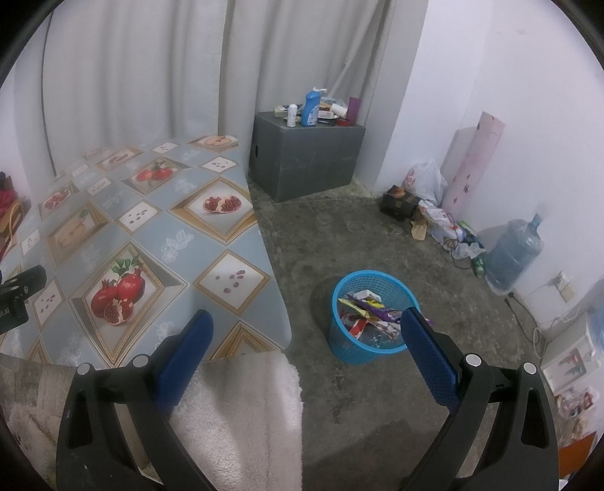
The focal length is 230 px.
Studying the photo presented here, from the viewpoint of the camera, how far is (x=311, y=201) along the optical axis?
125.4 cm

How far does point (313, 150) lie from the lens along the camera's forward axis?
42.86 inches

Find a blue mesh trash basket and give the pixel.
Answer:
(372, 321)

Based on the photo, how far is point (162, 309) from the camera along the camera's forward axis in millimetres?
221

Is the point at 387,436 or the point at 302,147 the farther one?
the point at 302,147

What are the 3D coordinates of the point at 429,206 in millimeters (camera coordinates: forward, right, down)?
(1251, 725, -262)

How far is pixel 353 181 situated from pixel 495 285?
1145 mm

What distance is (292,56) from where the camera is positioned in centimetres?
94.0

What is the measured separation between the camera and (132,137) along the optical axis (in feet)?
2.98

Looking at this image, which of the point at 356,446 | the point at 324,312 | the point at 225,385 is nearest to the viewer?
the point at 225,385

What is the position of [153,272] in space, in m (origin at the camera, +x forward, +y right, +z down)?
(0.251, -0.199, 0.028)

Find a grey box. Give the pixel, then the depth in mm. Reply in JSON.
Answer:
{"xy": [302, 155], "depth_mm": 1062}

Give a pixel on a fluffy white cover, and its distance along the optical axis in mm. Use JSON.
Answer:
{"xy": [242, 408], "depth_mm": 217}

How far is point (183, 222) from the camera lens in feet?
1.05

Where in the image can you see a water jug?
(513, 252)

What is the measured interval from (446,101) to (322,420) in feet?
5.57

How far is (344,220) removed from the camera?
1184 mm

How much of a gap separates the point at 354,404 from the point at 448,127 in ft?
5.39

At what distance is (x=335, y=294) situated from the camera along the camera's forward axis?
1.923 feet

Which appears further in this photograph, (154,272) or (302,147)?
(302,147)

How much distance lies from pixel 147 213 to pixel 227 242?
16.8cm
